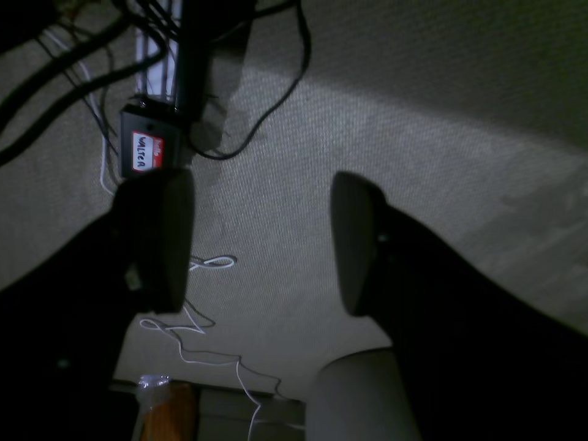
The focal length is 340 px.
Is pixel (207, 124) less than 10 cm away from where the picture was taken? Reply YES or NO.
NO

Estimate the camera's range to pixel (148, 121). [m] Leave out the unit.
0.193

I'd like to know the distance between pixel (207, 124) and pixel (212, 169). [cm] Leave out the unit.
3.4

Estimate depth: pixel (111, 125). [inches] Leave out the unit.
8.1

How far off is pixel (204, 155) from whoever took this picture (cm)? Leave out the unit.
22.4

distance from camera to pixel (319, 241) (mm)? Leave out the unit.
279

